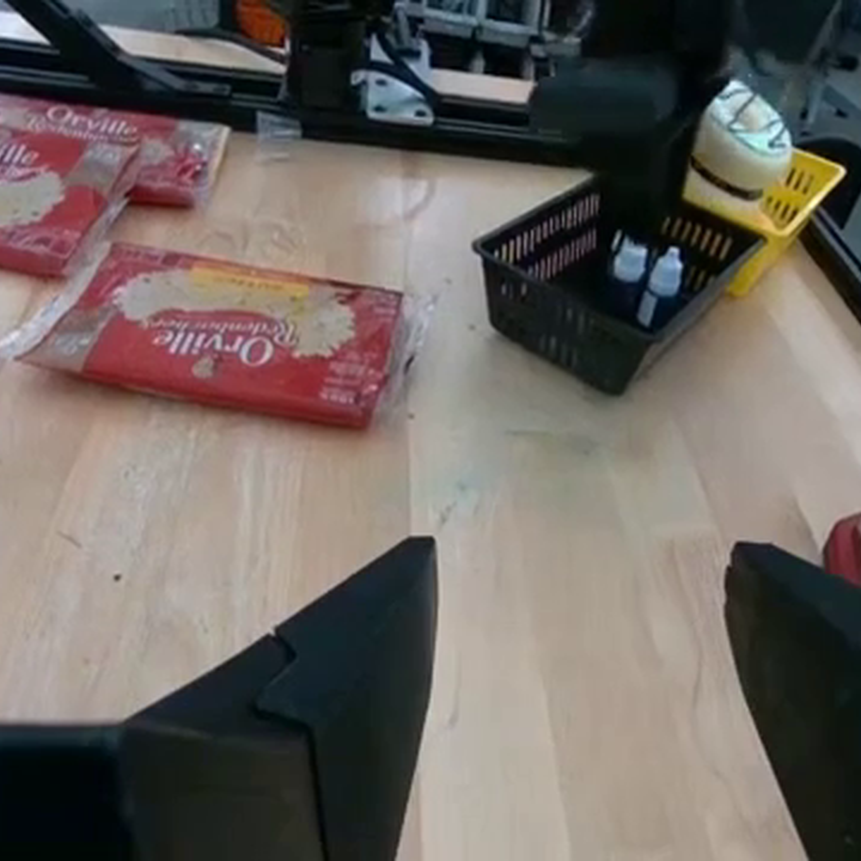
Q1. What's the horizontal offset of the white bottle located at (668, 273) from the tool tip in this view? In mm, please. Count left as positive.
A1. -82

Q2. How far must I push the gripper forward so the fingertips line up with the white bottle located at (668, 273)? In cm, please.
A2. 34.6

